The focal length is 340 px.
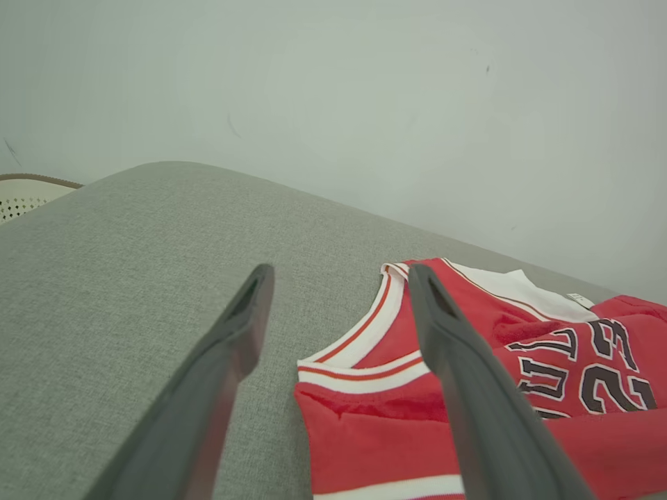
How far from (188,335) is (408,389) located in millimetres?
135

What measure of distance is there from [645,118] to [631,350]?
464 millimetres

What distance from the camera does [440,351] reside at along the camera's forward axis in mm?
79

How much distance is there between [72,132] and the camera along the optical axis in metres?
0.61

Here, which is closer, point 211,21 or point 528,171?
point 211,21

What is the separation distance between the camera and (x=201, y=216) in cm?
32.4

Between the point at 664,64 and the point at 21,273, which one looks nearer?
the point at 21,273

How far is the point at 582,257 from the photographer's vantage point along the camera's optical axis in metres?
0.64

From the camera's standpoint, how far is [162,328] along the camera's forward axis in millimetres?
208

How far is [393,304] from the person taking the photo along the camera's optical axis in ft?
0.89

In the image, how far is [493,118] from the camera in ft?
1.78

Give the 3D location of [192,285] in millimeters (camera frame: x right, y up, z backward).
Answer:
(-101, -25, -242)

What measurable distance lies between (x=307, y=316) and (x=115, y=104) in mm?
581

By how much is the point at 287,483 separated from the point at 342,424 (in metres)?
0.04

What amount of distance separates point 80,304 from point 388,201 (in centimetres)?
50.0

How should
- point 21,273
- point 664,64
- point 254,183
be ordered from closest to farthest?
point 21,273 < point 254,183 < point 664,64

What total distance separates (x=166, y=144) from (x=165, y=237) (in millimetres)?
401

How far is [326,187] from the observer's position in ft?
2.02

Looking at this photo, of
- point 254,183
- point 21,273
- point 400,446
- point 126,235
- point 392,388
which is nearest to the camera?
point 400,446

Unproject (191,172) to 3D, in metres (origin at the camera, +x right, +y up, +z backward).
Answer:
(-0.178, 0.097, -0.421)

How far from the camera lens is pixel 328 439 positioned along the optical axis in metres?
0.16

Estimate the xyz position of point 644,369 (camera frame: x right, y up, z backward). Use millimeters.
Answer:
(256, -98, -270)

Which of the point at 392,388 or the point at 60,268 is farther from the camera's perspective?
the point at 60,268
